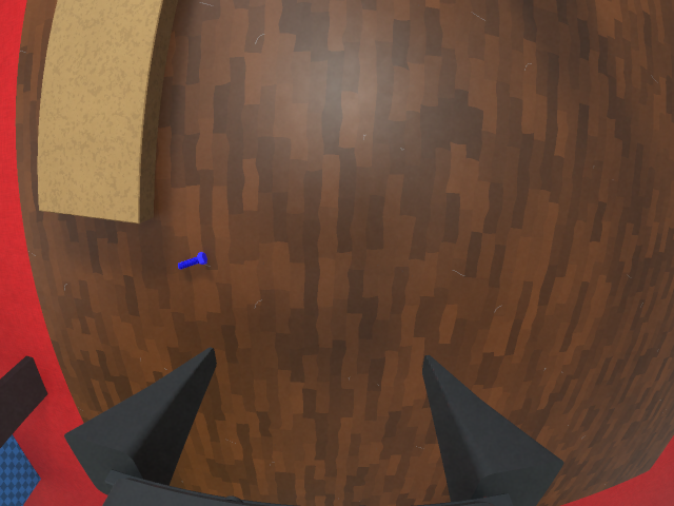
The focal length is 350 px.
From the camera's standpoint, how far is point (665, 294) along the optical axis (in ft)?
0.836

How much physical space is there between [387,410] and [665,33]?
1.453ft

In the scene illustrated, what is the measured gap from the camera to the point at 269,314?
252mm

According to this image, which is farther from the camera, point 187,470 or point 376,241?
point 187,470

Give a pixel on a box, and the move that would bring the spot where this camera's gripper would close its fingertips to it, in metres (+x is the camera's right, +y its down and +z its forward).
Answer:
[102, 108], offset (-0.146, -0.147, 0.024)

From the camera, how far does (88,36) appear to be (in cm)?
16.5

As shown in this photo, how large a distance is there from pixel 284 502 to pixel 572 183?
0.429 metres

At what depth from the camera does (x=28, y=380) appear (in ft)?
3.529

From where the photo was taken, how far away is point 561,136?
211 millimetres

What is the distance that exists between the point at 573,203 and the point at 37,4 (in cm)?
48.0

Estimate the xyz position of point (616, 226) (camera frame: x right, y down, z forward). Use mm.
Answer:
(239, -23, 232)

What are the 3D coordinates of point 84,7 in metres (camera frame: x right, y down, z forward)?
(-0.177, -0.172, 0.157)

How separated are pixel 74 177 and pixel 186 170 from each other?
0.087 metres

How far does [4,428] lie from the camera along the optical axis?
85.9 centimetres

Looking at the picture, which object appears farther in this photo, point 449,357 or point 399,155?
point 449,357

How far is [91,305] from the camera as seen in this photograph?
0.251m

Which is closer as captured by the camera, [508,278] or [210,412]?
[508,278]

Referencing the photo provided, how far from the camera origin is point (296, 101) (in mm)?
207

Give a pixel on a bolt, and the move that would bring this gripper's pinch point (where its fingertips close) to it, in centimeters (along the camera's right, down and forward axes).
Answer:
(194, 260), offset (-9.1, -4.6, 7.5)
